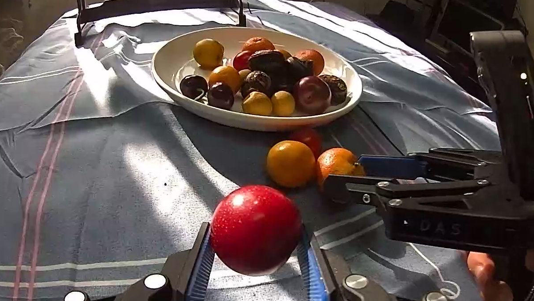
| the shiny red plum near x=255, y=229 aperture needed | 3.7 cm |
